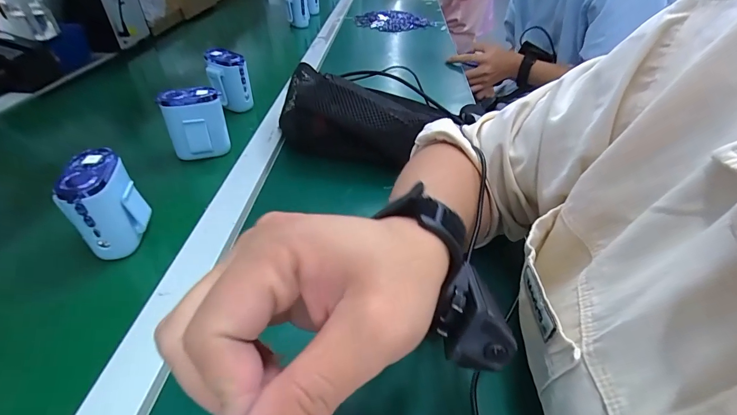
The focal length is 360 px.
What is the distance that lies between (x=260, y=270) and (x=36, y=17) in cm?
81.8

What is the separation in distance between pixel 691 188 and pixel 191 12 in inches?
52.86

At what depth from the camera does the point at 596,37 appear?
613 millimetres

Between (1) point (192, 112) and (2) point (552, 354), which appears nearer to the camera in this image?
(2) point (552, 354)

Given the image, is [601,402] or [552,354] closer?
[601,402]

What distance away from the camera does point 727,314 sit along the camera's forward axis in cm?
13.3

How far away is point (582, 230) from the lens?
8.33 inches

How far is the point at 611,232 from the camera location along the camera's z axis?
202 millimetres

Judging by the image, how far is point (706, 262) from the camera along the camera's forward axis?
0.461 ft

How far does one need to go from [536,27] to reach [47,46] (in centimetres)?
94.3

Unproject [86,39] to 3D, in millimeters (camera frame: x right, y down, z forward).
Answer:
(-573, -342, 731)

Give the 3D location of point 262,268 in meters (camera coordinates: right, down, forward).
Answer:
(-0.034, 0.020, 0.116)

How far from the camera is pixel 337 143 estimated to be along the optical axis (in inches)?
18.49

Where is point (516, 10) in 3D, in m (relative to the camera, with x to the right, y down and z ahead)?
(0.365, -0.488, 0.889)

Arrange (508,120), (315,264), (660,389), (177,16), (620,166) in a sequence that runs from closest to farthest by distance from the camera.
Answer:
(315,264) < (660,389) < (620,166) < (508,120) < (177,16)

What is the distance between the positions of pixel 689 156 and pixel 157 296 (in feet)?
1.220

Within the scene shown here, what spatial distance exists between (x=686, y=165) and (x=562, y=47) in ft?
2.247

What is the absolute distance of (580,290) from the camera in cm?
19.0

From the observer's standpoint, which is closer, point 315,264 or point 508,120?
point 315,264

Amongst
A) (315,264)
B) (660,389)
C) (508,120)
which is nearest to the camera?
(315,264)

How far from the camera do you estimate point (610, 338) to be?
0.528 feet

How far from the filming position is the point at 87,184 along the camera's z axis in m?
0.300

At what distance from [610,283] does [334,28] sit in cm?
98.5
